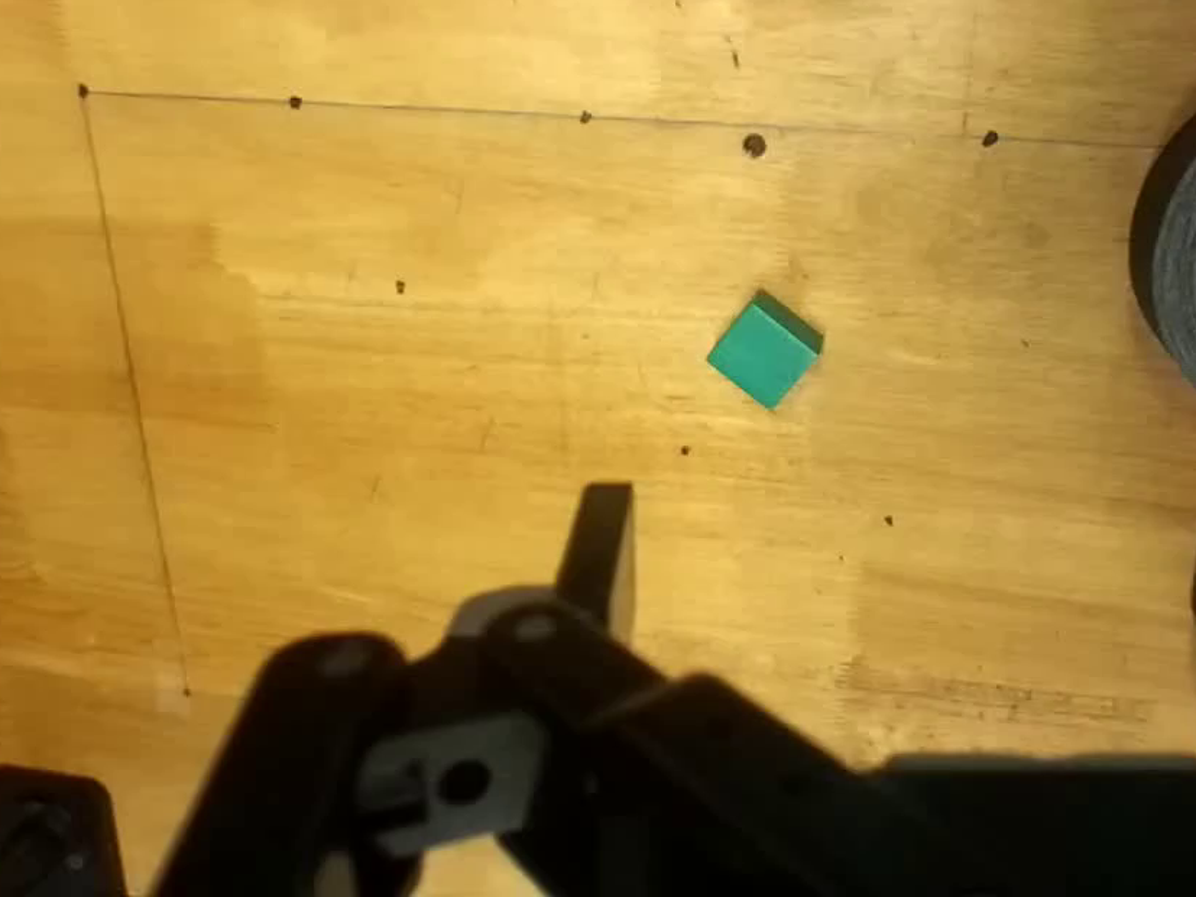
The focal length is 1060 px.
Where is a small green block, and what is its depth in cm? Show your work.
Location: (767, 350)
Edges: (738, 386), (796, 313)
Apparent size = sqrt((796 - 738)^2 + (386 - 313)^2) = 93 px
Actual size ≈ 3.8 cm
Depth = focal length * actual size / apparent size = 1060 * 3.8 / 93 = 43.3 cm
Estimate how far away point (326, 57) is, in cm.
43.6
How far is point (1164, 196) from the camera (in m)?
0.362
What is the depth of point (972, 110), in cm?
39.7
